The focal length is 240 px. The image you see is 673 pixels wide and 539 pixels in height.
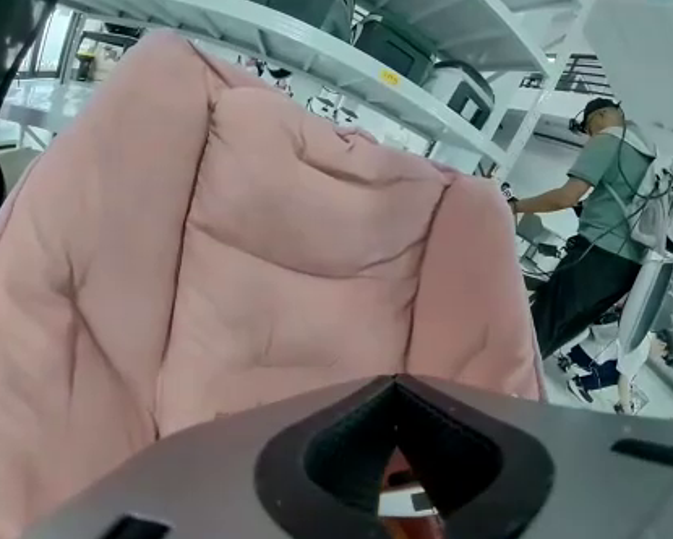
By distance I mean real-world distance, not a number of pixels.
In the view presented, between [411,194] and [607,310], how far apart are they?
1.07 m

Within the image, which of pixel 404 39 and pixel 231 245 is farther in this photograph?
pixel 404 39

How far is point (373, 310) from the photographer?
0.37 meters

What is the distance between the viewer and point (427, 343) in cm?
35.9

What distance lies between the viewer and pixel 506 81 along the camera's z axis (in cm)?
75.6

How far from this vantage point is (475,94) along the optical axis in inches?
27.15

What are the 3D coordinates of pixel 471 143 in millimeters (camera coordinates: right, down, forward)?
(451, -436, 692)

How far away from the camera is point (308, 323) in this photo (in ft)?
1.14

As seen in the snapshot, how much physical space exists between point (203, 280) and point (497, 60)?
127.5 cm

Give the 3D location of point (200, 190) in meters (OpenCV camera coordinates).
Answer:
(-0.164, -0.089, 0.274)

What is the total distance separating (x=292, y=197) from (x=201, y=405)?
275mm

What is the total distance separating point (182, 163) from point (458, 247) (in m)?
0.40

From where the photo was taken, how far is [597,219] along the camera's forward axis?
0.60 m

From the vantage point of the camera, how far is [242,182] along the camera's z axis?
276mm

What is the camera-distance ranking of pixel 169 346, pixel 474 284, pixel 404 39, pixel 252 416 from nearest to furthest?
pixel 252 416 → pixel 169 346 → pixel 474 284 → pixel 404 39

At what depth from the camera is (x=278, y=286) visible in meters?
0.33

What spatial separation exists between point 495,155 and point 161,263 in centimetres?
97.0

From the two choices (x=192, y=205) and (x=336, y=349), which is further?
(x=336, y=349)

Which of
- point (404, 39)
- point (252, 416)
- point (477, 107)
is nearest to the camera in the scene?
point (252, 416)

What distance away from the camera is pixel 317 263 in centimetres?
33.8

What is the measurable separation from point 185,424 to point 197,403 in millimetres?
31

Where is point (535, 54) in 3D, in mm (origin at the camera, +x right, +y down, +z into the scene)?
(651, -749, 478)
